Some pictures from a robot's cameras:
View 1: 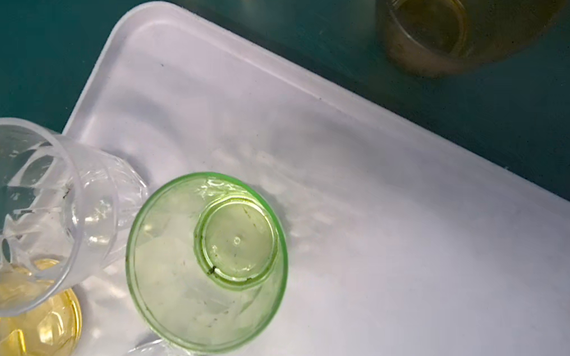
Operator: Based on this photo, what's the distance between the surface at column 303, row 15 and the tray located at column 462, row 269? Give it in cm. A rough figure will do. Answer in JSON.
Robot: {"value_cm": 17}
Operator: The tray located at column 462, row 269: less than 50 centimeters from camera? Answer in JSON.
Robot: {"value": true}
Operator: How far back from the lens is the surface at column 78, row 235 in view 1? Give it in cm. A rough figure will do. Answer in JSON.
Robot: {"value_cm": 16}
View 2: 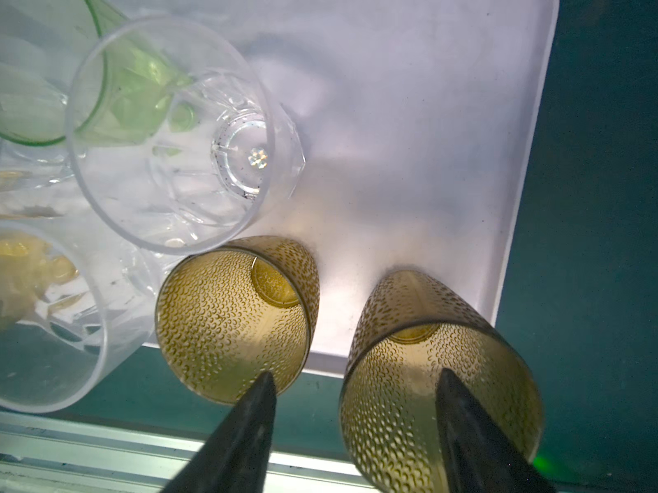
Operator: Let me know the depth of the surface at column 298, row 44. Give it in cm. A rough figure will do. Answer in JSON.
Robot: {"value_cm": 18}
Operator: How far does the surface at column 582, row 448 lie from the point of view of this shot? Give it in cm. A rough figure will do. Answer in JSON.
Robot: {"value_cm": 21}
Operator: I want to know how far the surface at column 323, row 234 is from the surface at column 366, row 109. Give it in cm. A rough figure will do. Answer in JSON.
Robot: {"value_cm": 8}
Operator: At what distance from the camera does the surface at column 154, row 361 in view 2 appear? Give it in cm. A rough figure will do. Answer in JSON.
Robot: {"value_cm": 24}
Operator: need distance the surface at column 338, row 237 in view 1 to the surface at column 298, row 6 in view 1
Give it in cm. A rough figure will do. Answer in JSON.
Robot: {"value_cm": 14}
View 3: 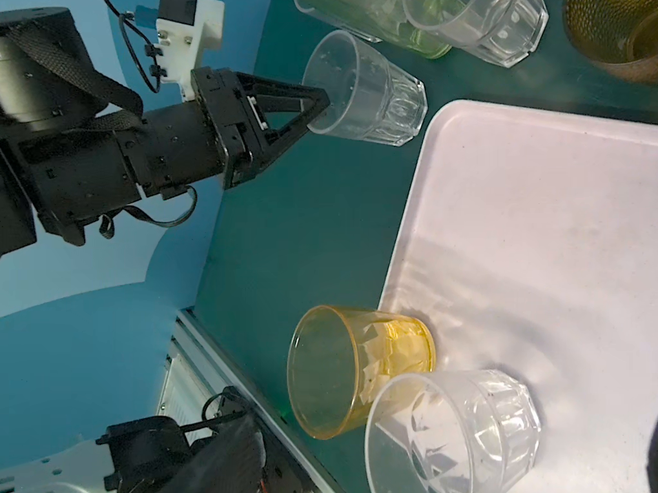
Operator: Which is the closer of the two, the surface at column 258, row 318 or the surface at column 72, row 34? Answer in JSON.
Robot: {"value": "surface at column 72, row 34"}
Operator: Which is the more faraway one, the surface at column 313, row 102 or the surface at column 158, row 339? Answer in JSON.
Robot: {"value": "surface at column 158, row 339"}
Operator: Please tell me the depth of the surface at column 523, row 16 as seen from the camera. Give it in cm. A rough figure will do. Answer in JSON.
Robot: {"value_cm": 27}
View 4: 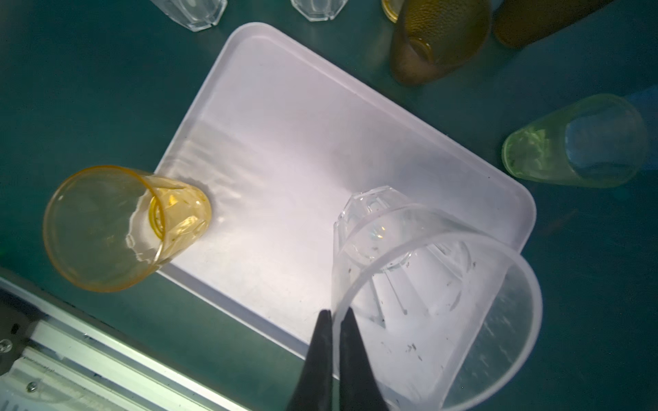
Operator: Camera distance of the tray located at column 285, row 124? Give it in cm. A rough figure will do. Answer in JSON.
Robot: {"value_cm": 26}
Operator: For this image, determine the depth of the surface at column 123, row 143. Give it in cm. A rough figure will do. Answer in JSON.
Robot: {"value_cm": 25}
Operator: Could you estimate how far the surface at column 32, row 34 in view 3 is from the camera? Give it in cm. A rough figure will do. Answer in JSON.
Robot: {"value_cm": 28}
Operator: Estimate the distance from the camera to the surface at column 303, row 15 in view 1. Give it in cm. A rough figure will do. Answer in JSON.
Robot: {"value_cm": 25}
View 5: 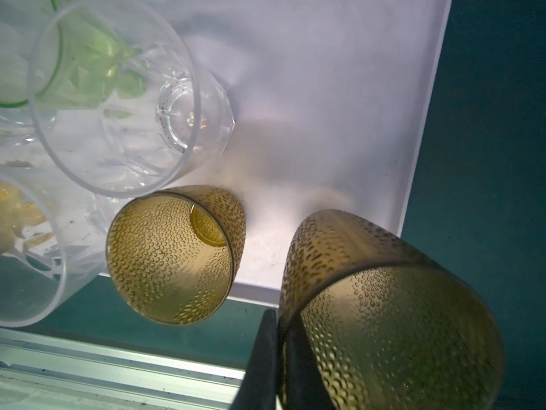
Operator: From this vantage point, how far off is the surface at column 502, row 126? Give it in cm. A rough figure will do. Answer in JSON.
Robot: {"value_cm": 17}
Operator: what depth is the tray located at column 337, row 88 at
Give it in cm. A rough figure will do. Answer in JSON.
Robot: {"value_cm": 17}
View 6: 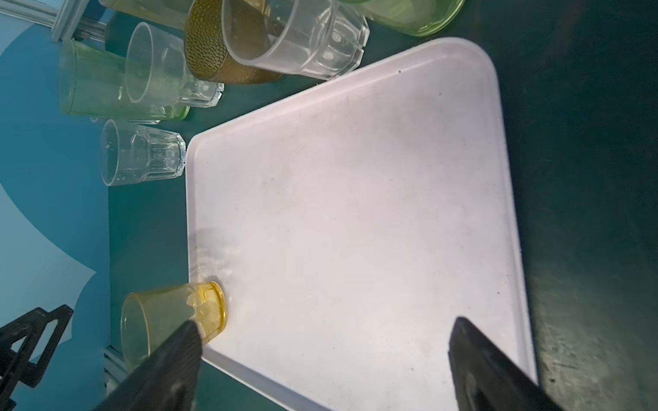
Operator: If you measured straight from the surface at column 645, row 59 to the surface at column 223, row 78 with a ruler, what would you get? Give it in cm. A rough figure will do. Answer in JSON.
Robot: {"value_cm": 27}
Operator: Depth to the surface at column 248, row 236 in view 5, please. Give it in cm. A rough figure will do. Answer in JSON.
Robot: {"value_cm": 21}
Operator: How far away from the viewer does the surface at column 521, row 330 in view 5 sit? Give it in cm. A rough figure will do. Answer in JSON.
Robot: {"value_cm": 20}
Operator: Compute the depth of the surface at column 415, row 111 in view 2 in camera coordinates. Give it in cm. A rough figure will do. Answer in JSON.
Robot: {"value_cm": 17}
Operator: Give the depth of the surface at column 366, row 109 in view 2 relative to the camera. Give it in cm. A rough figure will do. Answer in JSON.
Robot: {"value_cm": 18}
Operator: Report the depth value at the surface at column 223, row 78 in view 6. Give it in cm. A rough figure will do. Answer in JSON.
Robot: {"value_cm": 24}
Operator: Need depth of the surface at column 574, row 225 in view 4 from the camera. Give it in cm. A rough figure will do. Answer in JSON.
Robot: {"value_cm": 28}
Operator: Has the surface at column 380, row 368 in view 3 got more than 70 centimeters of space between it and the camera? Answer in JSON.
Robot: {"value": false}
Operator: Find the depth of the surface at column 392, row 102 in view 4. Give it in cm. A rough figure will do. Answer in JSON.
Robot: {"value_cm": 25}
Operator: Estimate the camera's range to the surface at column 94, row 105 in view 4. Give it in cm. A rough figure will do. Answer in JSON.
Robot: {"value_cm": 25}
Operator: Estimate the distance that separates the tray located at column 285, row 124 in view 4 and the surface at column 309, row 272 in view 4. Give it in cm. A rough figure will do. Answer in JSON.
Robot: {"value_cm": 16}
